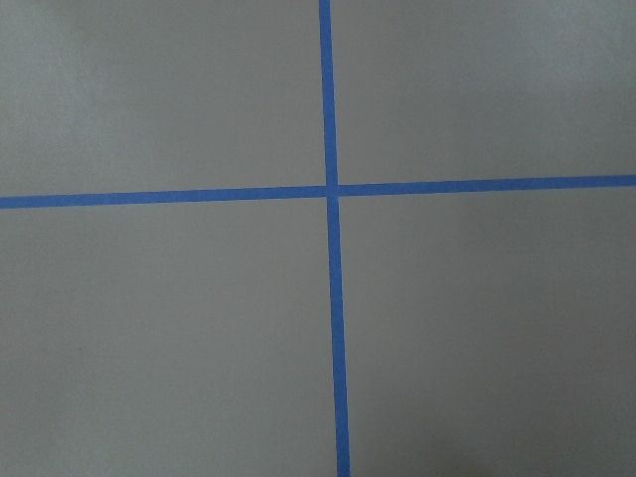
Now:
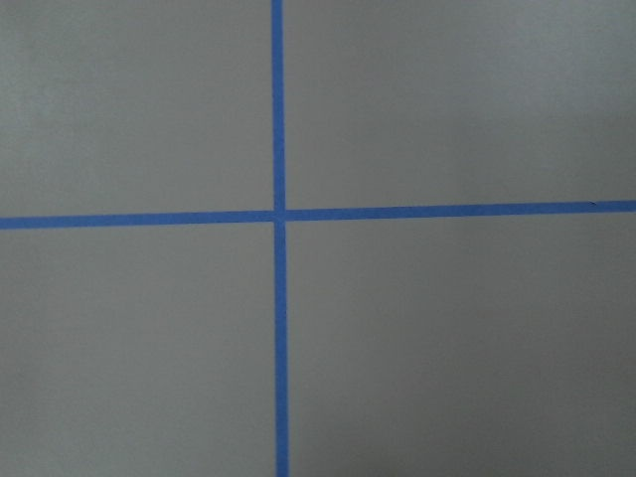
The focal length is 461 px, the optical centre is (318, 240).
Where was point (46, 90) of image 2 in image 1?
[99, 70]
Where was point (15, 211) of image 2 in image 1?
[73, 189]
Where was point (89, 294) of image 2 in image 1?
[147, 270]
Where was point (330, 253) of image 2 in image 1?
[383, 229]
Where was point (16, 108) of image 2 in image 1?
[70, 88]
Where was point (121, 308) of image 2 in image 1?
[178, 283]
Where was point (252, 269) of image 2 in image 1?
[306, 245]
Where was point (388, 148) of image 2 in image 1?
[441, 121]
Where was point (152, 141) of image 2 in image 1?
[204, 118]
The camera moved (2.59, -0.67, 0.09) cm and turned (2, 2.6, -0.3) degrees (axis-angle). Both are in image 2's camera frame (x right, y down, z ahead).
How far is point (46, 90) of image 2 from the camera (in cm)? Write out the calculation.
Match in image 1: (99, 70)
Lens distortion: small
With the camera's turn undone = (99, 70) rotated by (-2, -2.6, 0.3) degrees = (77, 83)
Parallax in x = 77 - 46 = 31 px
Pixels from centre = 77 - 318 = -241 px
Depth = (focal length * move right - pixels from centre * move ahead) / parallax = (461 * 2.59 - (-241) * 0.09) / 31 = (1193.99 - (-21.69)) / 31 = 1215.68 / 31 = 39.2 cm
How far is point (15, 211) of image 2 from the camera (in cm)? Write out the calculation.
Match in image 1: (73, 189)
Lens distortion: small
With the camera's turn undone = (73, 189) rotated by (-2, -2.6, 0.3) degrees = (47, 203)
Parallax in x = 47 - 15 = 32 px
Pixels from centre = 47 - 318 = -271 px
Depth = (focal length * move right - pixels from centre * move ahead) / parallax = (461 * 2.59 - (-271) * 0.09) / 32 = (1193.99 - (-24.39)) / 32 = 1218.38 / 32 = 38.1 cm
